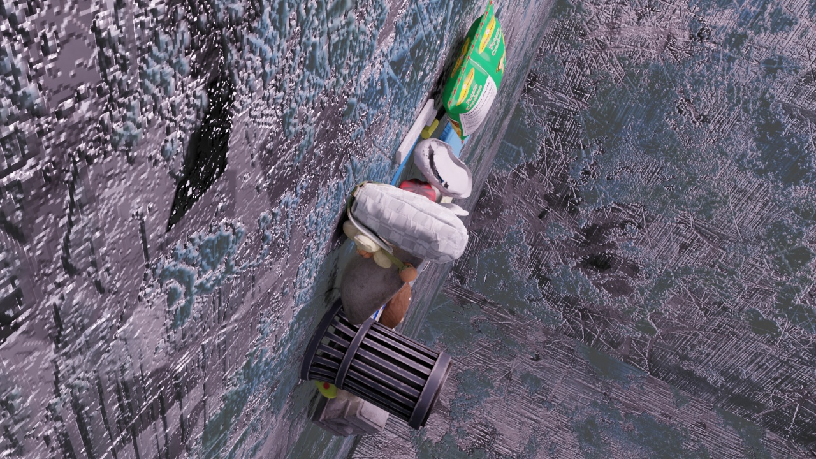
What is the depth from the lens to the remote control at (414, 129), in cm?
98.8
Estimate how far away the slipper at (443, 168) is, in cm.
117.0
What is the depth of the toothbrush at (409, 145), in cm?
103.7
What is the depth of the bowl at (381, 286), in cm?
95.1
